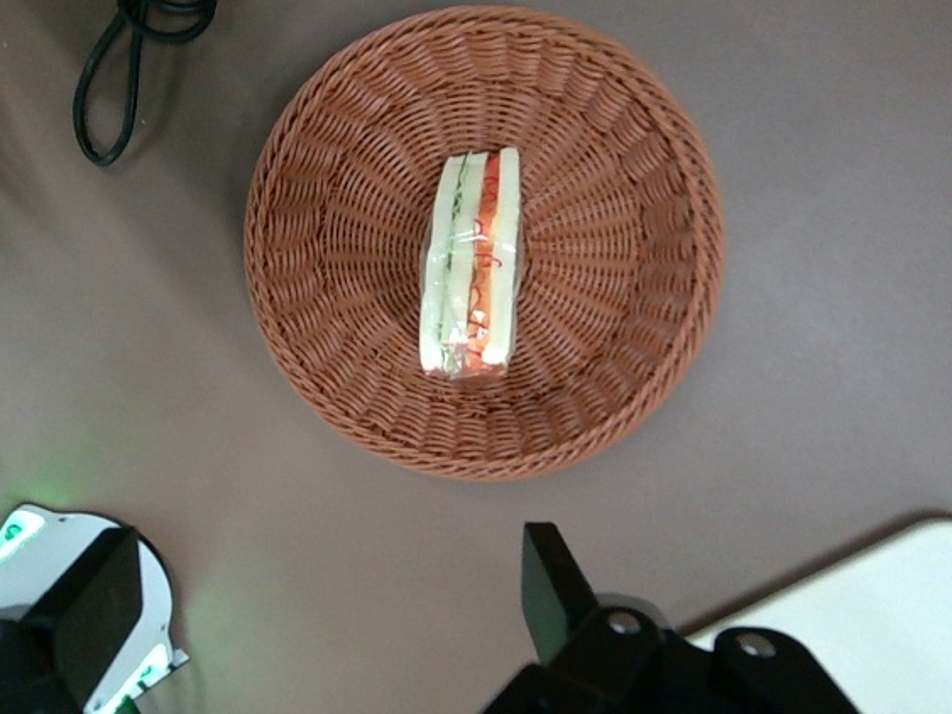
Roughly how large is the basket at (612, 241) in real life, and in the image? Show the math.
True size ≈ 29.0 cm
Edge pixels: (244, 243), (721, 243)
Size in the image = 721 − 244 = 477 px
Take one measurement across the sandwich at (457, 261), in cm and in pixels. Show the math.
True size ≈ 5.2 cm
Edge pixels: (425, 260), (518, 264)
Size in the image = √((518 − 425)² + (264 − 260)²) = 93 px
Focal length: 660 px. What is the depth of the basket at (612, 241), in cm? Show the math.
Distance from the camera = focal length × true size ÷ size in the image = 660 × 29.0 ÷ 477 = 40.1 cm
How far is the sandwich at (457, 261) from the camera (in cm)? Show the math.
Distance from the camera = focal length × true size ÷ size in the image = 660 × 5.2 ÷ 93 = 36.9 cm
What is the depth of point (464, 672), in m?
0.540
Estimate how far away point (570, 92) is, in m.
0.403
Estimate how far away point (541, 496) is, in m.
0.493
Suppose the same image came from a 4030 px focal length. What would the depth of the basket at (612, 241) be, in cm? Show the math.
Distance from the camera = focal length × true size ÷ size in the image = 4030 × 29.0 ÷ 477 = 245.0 cm
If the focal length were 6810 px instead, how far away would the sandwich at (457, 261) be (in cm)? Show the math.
Distance from the camera = focal length × true size ÷ size in the image = 6810 × 5.2 ÷ 93 = 380.8 cm
